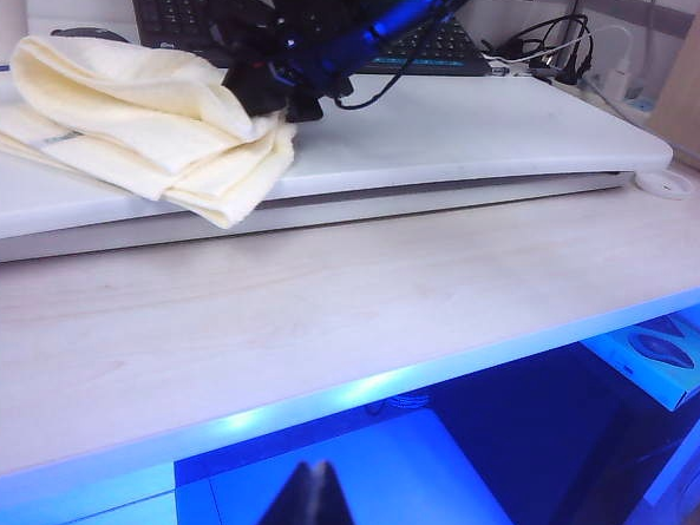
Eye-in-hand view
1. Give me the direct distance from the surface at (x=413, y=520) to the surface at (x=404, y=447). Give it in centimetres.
Roughly 14.9 cm.
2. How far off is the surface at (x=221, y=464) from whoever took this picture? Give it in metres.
Roughly 0.963 m.
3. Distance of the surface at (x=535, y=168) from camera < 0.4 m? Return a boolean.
False
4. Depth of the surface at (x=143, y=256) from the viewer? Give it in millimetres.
Roughly 382 mm.
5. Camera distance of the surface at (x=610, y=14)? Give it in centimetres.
Roughly 98.1 cm.
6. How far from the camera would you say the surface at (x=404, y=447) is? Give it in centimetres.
Roughly 106.8 cm.
